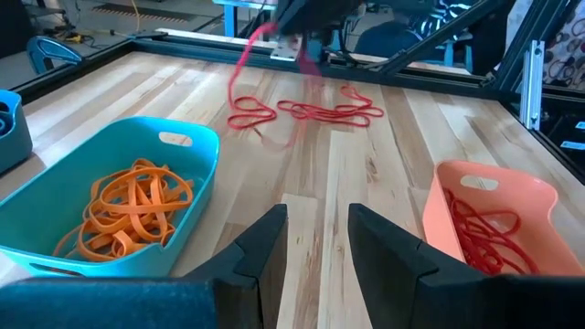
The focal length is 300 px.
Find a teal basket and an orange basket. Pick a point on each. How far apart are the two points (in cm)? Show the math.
Teal basket: at (15, 136), depth ≈ 28.1 cm
Orange basket: at (518, 193), depth ≈ 26.5 cm
Offset in the image plane ≈ 47.3 cm
Depth offset = 28.1 - 26.5 = 1.6 cm
Distance = sqrt(offset in the image plane^2 + depth offset^2) = sqrt(47.3^2 + 1.6^2) = 47.3 cm
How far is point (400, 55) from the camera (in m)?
0.546
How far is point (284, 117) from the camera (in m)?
0.429
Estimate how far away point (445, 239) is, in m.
0.212
